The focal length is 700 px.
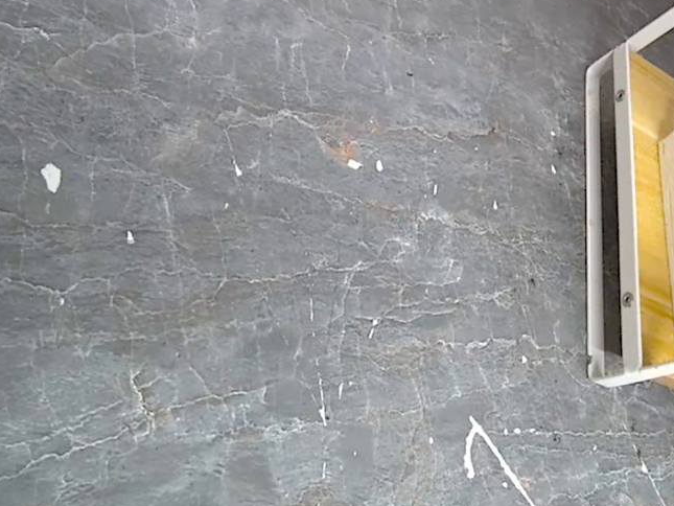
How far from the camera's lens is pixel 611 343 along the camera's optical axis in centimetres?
37.3

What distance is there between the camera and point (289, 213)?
312 millimetres

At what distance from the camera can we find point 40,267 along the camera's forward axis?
0.26 meters

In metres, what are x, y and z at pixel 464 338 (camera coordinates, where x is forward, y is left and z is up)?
(0.332, -0.063, -0.037)

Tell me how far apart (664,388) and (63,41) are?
343 mm

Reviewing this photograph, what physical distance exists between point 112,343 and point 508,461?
17.9 cm

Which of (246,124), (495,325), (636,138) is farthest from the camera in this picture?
(636,138)

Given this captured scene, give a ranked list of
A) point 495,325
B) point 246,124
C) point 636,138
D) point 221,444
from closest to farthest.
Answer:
1. point 221,444
2. point 246,124
3. point 495,325
4. point 636,138

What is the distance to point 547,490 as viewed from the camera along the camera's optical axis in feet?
1.07

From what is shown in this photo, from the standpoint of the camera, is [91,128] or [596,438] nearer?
[91,128]

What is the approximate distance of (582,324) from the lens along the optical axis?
0.37 metres

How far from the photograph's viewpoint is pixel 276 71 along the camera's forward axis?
0.33 m

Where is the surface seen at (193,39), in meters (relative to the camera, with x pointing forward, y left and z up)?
(0.317, 0.060, 0.088)

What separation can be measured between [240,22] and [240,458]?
181mm

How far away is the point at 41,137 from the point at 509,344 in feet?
0.72

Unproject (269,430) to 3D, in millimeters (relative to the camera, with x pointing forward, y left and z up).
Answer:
(279, 23, -63)

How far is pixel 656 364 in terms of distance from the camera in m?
0.33

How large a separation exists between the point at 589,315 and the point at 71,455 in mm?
259

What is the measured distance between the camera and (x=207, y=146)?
30.4 centimetres

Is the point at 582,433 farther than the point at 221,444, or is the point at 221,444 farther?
the point at 582,433

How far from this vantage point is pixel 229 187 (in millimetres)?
302

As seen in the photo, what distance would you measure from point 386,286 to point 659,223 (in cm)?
16.7
